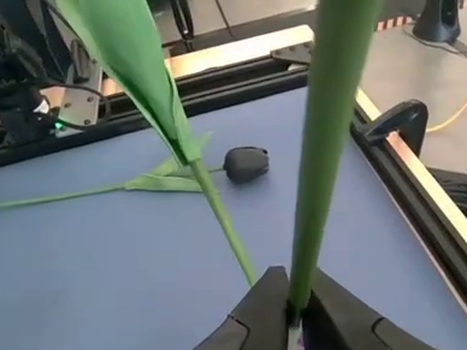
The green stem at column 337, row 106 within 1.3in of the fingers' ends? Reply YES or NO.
NO
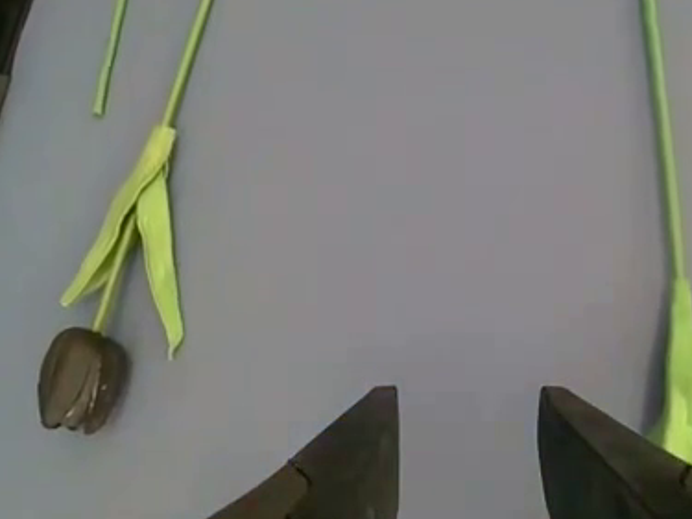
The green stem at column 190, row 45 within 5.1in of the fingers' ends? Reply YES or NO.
NO
